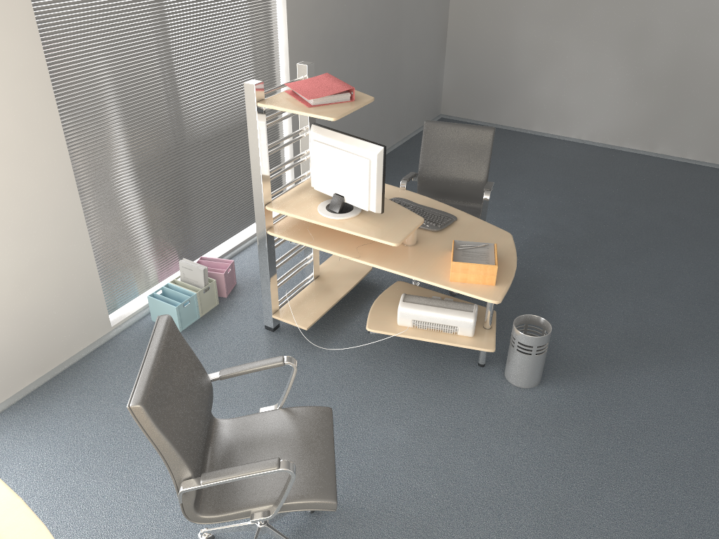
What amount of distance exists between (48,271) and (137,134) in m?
0.97

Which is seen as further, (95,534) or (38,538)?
(95,534)

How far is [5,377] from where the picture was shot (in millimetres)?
3335

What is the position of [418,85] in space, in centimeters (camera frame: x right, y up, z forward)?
(66, 204, 689)

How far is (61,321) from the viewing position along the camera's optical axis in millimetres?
3550

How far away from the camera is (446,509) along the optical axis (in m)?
2.85

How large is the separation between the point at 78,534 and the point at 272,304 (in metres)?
1.62

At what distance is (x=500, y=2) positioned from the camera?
673 centimetres

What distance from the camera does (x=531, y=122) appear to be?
23.5ft

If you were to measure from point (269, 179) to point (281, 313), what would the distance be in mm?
888

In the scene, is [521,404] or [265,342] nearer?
[521,404]

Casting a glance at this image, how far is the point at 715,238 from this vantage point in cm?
508

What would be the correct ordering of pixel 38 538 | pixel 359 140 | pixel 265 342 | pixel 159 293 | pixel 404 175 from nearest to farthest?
pixel 38 538 < pixel 359 140 < pixel 265 342 < pixel 159 293 < pixel 404 175

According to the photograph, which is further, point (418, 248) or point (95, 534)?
point (418, 248)

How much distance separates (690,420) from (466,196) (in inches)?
77.2

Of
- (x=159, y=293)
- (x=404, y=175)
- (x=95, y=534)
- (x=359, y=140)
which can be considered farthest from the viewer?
(x=404, y=175)

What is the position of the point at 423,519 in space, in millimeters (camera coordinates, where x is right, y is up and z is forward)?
(286, -1126, 2800)

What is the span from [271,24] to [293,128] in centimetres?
81

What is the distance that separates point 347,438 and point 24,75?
2.37 metres

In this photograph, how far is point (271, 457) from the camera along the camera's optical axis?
2411 mm

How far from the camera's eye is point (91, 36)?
330cm

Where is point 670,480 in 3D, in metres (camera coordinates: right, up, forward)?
(1.50, -1.02, 3.00)

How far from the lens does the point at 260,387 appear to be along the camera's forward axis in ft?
11.6
